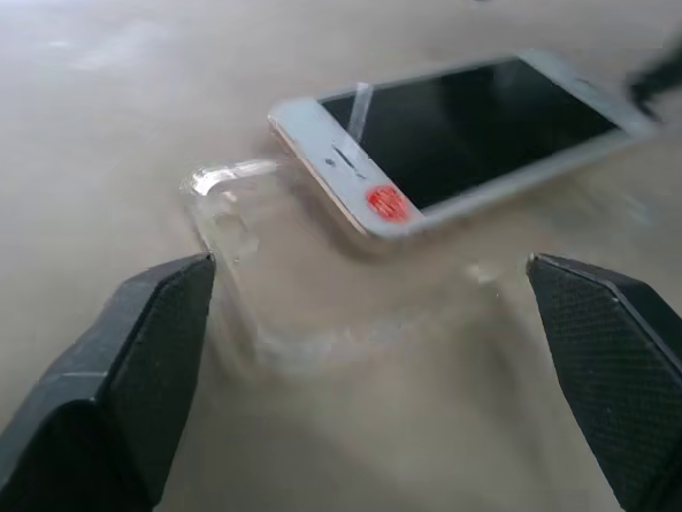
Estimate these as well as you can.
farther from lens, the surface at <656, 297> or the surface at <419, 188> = surface at <419, 188>
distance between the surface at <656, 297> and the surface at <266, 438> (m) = 0.071
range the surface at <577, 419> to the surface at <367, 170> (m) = 0.075
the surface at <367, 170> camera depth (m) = 0.123
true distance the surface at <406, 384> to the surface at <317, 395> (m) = 0.019
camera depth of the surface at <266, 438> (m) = 0.084
